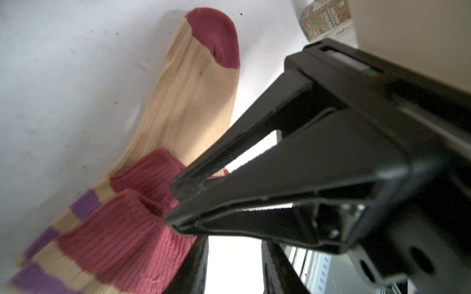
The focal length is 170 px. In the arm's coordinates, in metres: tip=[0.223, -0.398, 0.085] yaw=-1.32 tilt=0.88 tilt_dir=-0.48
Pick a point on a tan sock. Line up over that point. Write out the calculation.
Tan sock: at (188, 102)
Where the gripper would land: (184, 214)
Gap right in the picture ≈ -0.001 m
Gap up in the picture ≈ 0.095 m
Picture right, in the arm's axes = (cos(yaw), sin(yaw)) = (cos(-1.32), sin(-1.32)) = (0.248, -0.969)
Picture up, in the arm's axes = (-sin(yaw), cos(yaw)) = (0.969, 0.248)
Move = gap right × picture right + gap up × picture up = -0.001 × (0.248, -0.969) + 0.095 × (0.969, 0.248) = (0.092, 0.025) m
Goal = tip + move = (0.223, -0.398) + (0.092, 0.025) = (0.315, -0.373) m
Length of the move = √(0.092² + 0.025²) = 0.095 m
Lined up already (within 0.02 m)? 0.095 ≥ 0.02, so no
